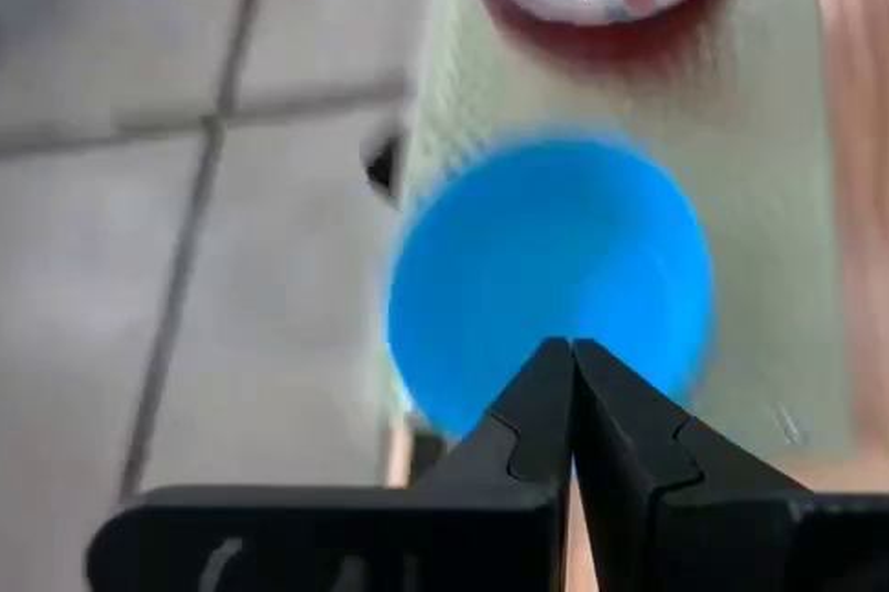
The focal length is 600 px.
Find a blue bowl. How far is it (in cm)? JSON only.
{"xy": [554, 250], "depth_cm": 23.9}
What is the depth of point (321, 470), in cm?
133.5
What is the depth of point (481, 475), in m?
0.059
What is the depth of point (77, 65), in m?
2.201
